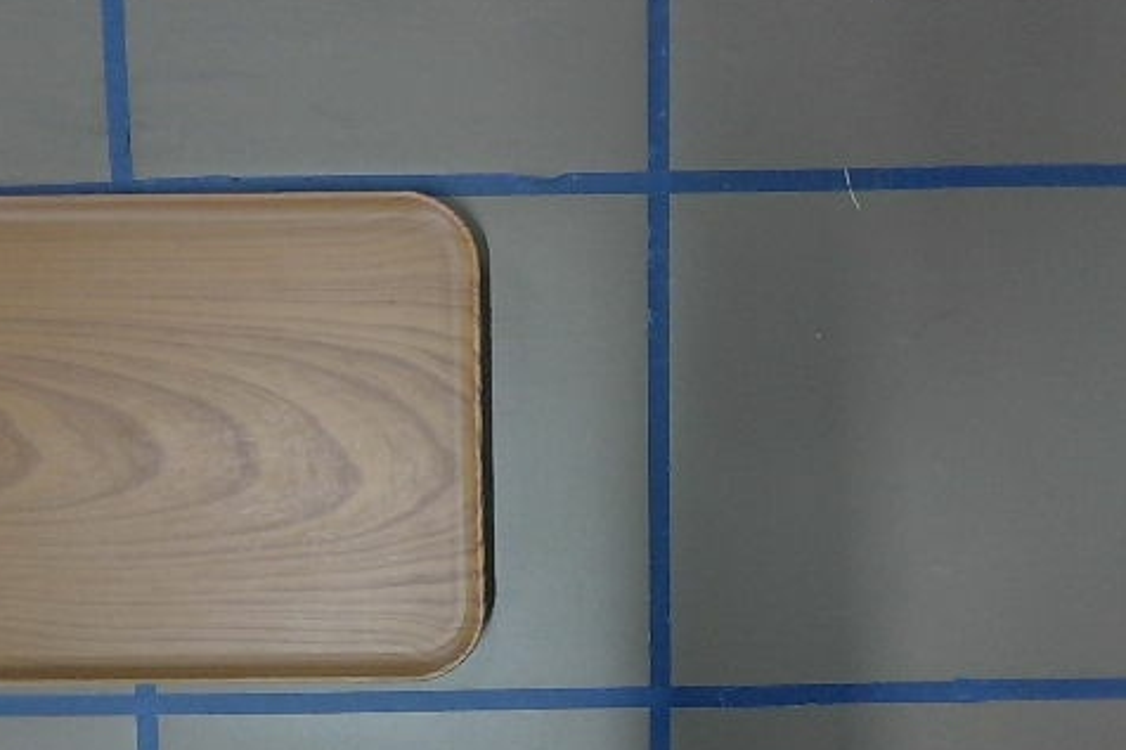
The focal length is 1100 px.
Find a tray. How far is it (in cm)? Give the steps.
Position in the image: (133, 436)
Edge pixels: (146, 197), (149, 677)
Size in pixels = √((149 - 146)² + (677 - 197)²) = 480 px
Real size ≈ 22.4 cm
Distance from the camera = focal length × real size / size in pixels = 1100 × 22.4 / 480 = 51.3 cm
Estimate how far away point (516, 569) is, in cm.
51.4
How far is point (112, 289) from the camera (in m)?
0.501
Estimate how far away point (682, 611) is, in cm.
51.7
